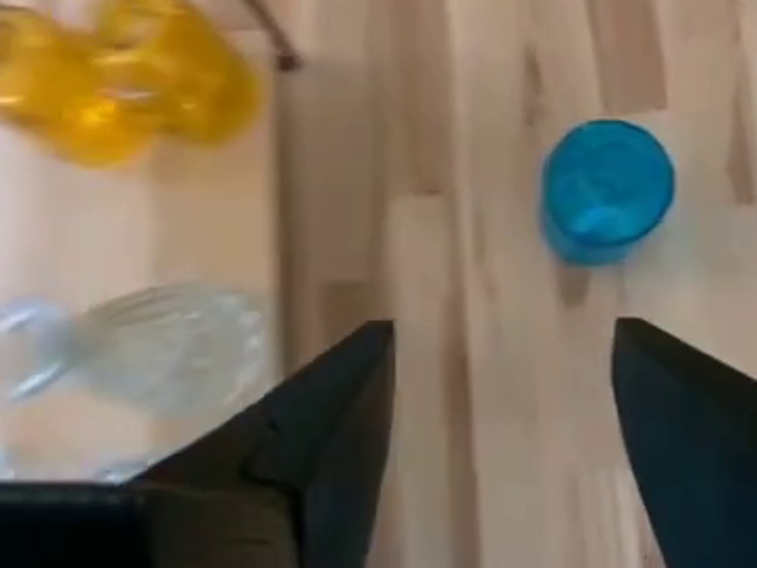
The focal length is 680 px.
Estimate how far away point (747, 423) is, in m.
0.070
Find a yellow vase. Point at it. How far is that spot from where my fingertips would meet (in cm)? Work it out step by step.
Where the fingertips would meet: at (513, 352), depth ≈ 11.0 cm
Yellow vase: at (171, 69), depth ≈ 31.3 cm
Forward = object depth - fingertip depth = 31.3 - 11.0 = 20.3 cm
Right of the fingertips ≈ -14.1 cm
Down from the fingertips ≈ -9.6 cm
Straight-line distance = sqrt(forward^2 + right^2 + down^2) = sqrt(20.3^2 + (-14.1)^2 + (-9.6)^2) = 26.5 cm
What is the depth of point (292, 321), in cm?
41.1
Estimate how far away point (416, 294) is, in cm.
40.7
